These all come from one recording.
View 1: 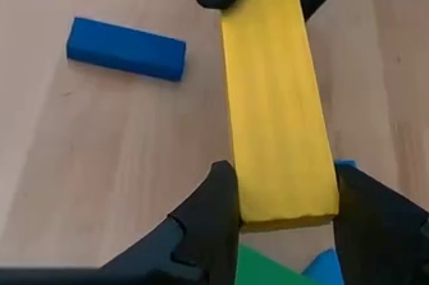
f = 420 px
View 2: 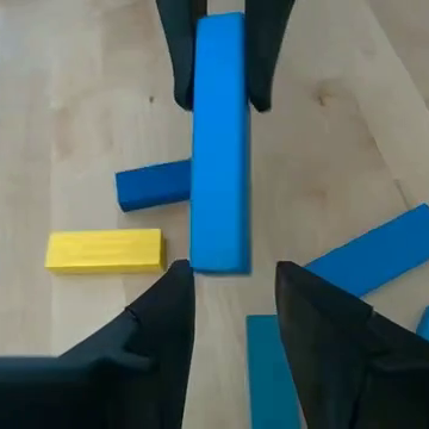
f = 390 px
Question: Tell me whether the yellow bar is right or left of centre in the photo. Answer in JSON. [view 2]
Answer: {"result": "left"}

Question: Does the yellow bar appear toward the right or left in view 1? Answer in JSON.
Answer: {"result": "right"}

